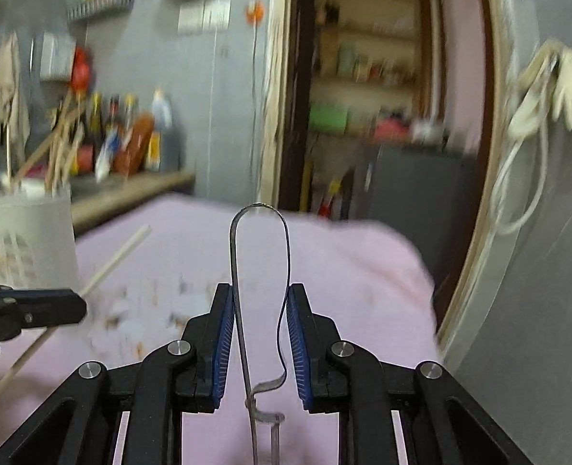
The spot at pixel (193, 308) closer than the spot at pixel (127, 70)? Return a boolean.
True
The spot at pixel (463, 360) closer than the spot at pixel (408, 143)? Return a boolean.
True
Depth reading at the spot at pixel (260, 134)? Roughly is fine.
About 816 millimetres
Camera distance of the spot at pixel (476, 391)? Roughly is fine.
About 762 millimetres
